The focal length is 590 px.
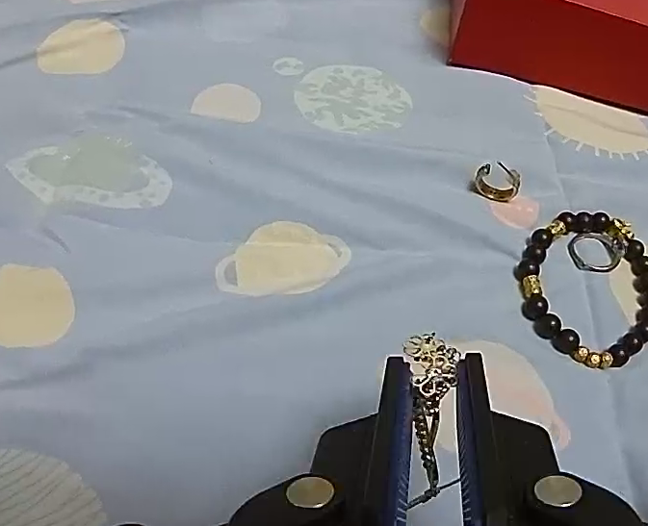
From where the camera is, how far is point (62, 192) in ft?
0.686

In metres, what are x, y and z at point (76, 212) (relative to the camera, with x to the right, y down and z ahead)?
(-0.091, -0.017, 0.204)

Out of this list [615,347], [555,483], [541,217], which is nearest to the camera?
[555,483]

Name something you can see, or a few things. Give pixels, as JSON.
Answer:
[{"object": "silver flower earring", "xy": [432, 365]}]

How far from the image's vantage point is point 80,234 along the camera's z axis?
199 mm

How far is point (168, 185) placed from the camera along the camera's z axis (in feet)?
0.711

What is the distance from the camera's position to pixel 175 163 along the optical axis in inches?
8.77

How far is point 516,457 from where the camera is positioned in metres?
0.085

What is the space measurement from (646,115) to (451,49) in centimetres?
11.1

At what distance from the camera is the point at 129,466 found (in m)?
0.155

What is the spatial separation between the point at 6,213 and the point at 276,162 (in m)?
0.108

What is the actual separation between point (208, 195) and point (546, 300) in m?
0.125

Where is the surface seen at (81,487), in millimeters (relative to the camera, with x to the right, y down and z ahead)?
(-70, 62, 149)

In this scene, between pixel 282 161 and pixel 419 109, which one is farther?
pixel 419 109

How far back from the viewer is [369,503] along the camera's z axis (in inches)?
3.11

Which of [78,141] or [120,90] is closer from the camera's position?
[78,141]

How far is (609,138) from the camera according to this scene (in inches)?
9.97

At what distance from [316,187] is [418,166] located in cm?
4.3
